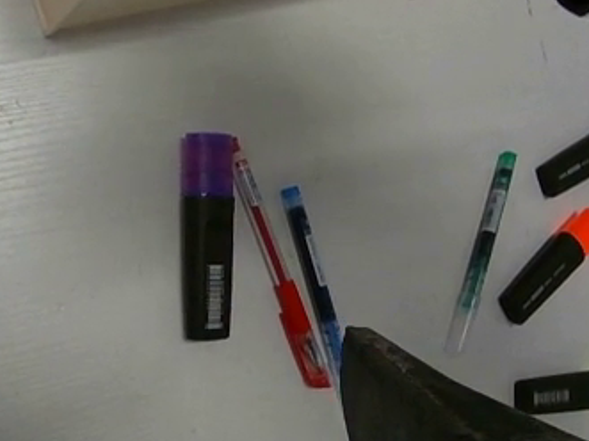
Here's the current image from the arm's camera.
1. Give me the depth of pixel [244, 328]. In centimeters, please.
37.4 centimeters
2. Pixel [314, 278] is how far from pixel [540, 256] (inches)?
7.5 inches
